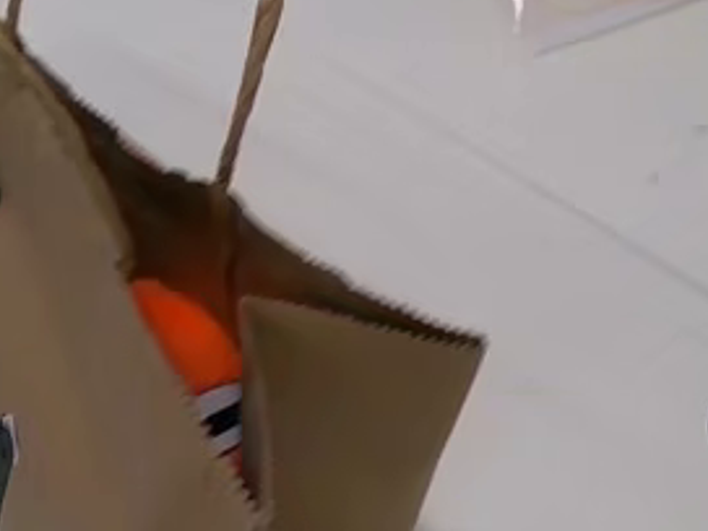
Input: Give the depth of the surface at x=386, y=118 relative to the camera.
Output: 18.8 inches
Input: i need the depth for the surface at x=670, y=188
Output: 18.7 inches
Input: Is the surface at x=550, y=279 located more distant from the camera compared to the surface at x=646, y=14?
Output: No
